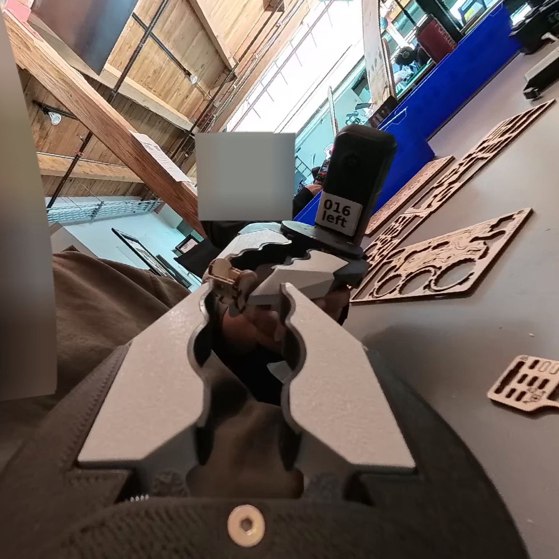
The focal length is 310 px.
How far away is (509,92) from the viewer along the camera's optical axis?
589 mm

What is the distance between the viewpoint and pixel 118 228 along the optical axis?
185.36 inches

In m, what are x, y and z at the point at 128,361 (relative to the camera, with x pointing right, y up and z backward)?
(-0.043, -0.023, -0.082)

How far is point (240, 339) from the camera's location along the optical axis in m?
0.387

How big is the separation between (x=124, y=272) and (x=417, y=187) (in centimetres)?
47.0

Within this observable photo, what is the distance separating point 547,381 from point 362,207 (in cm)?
16.7

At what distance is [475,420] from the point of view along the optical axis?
0.521ft

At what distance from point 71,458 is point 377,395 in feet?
0.231

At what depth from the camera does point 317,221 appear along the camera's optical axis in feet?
0.971

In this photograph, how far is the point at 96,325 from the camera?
283mm

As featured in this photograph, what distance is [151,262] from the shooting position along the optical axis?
1.006 m

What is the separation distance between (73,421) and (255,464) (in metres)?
0.212

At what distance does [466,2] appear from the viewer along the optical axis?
422.4 cm

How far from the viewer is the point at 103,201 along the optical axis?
4.495m

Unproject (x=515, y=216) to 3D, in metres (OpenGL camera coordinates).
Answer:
(0.183, 0.047, -0.274)

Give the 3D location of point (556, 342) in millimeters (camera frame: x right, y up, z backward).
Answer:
(132, -32, -163)

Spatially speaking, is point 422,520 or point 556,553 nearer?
point 422,520

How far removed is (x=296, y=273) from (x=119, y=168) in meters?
5.383

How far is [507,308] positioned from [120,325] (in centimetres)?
31.9
